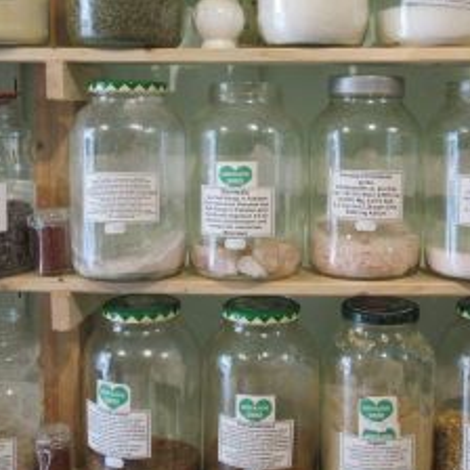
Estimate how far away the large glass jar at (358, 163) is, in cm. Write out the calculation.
Endpoints: (364, 72), (364, 280)
Physical span ≈ 33.5 cm
Apparent span = 280 − 72 = 208 px
Focal length ≈ 770 px
Depth = focal length × physical span / apparent span = 770 × 33.5 / 208 = 124.0 cm
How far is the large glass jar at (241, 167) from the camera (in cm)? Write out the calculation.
Endpoints: (248, 79), (247, 280)
Physical span ≈ 32.7 cm
Apparent span = √((248 − 247)² + (280 − 79)²) = 201 px
Depth = focal length × physical span / apparent span = 770 × 32.7 / 201 = 125.3 cm
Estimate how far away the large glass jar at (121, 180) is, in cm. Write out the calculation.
Endpoints: (128, 80), (127, 280)
Physical span ≈ 32.2 cm
Apparent span = √((128 − 127)² + (280 − 80)²) = 200 px
Depth = focal length × physical span / apparent span = 770 × 32.2 / 200 = 124.0 cm
